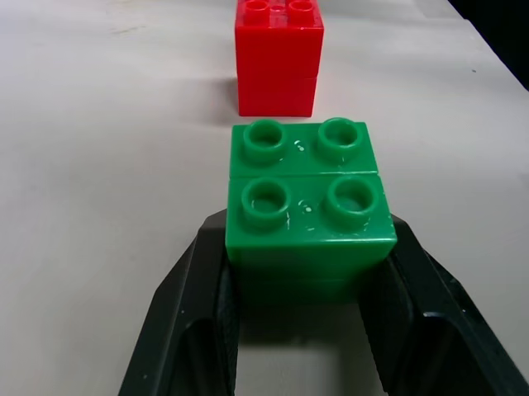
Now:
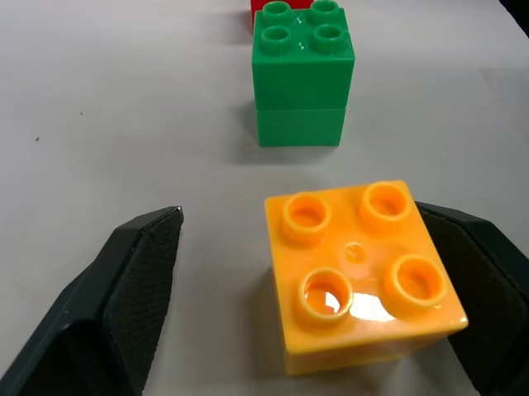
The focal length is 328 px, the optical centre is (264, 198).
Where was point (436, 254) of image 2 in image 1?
on the gripper
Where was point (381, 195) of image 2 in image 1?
moved
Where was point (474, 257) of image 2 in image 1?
on the gripper
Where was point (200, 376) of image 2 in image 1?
out of view
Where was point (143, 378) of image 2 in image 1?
on the gripper
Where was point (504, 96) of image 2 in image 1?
out of view
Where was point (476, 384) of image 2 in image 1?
on the gripper
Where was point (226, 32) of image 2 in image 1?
[201, 108]
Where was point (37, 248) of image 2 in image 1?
out of view
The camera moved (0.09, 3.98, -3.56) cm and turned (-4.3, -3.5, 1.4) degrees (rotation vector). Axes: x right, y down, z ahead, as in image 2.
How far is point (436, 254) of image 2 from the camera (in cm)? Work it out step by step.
In image 1: it moves with the camera, so can't triangulate
Estimated depth ≈ 6.6 cm
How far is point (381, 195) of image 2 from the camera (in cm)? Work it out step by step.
In image 1: it moved, so can't triangulate
Estimated depth ≈ 7.3 cm
